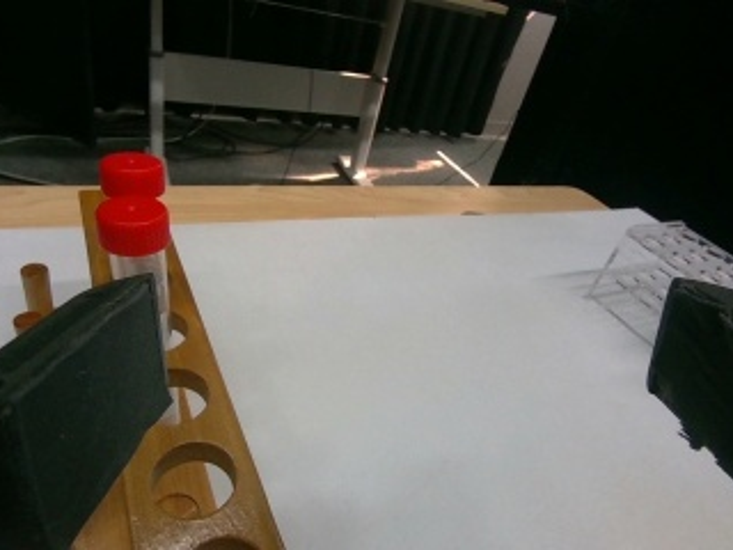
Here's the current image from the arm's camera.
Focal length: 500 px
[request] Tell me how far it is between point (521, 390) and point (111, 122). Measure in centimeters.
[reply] 199.1 centimeters
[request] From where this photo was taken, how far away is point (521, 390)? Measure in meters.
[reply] 0.322 meters
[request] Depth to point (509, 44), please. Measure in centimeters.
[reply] 242.2 centimeters
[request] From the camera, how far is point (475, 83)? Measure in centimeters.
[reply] 247.9 centimeters
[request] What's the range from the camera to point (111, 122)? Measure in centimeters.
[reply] 186.8 centimeters
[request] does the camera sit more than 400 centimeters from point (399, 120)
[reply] no
